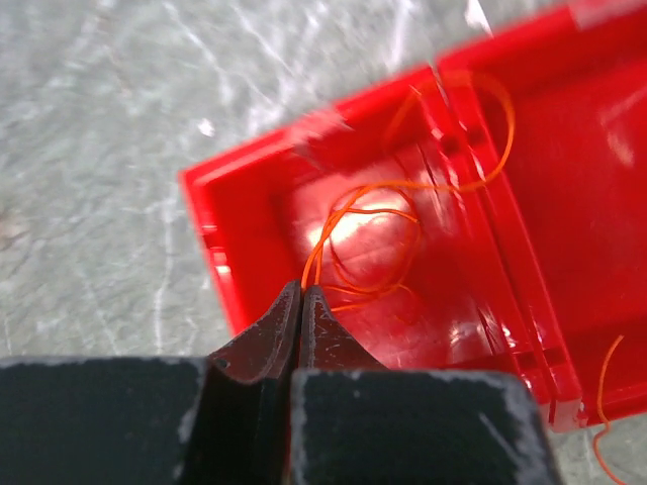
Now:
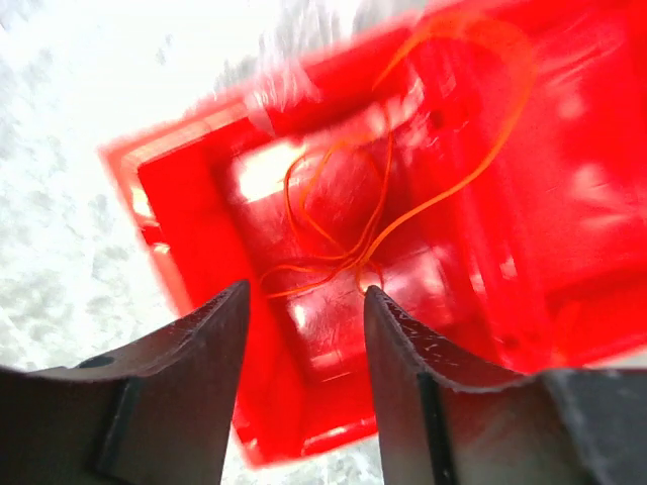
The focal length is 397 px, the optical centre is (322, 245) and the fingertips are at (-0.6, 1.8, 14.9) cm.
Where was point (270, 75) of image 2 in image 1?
[309, 112]
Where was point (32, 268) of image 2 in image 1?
[125, 277]
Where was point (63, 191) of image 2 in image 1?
[154, 214]
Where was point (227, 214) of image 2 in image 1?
[282, 241]
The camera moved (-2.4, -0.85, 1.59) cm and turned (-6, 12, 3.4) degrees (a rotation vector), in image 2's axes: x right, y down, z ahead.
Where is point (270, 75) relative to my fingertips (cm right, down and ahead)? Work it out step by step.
Match in image 1: (309, 112)
Lens distortion: small
With the camera's turn undone = (309, 112) rotated by (6, -12, -3.4) degrees = (212, 62)
Parallax in x = 212 - 270 = -58 px
Pixels from centre = 212 - 322 = -110 px
Depth = (focal length * move right - pixels from centre * move ahead) / parallax = (397 * (-2.4) - (-110) * 1.59) / (-58) = (-952.8 - (-174.9)) / (-58) = -777.9 / (-58) = 13.4 cm
Right of the camera = (x - centre x) * depth / focal length = (270 - 322) * 13.4 / 397 = -1.8 cm
Down from the camera = (y - centre y) * depth / focal length = (75 - 245) * 13.4 / 397 = -5.7 cm
Offset = (right, down, depth) - fingertips = (-1.8, -5.7, 13.4) - (-0.6, 1.8, 14.9) = (-1.2, -7.5, -1.5) cm
If I closed now, would that point be between the fingertips? no
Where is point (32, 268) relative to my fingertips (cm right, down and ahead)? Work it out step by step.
Match in image 1: (125, 277)
Lens distortion: small, but the shift is too small to rely on once the turn is undone
Depth ~ 23.4 cm
Right of the camera ~ -17.3 cm
Down from the camera ~ 1.4 cm
Offset = (right, down, depth) - fingertips = (-17.3, 1.4, 23.4) - (-0.6, 1.8, 14.9) = (-16.7, -0.4, 8.5) cm
If I closed now, would that point be between the fingertips? no
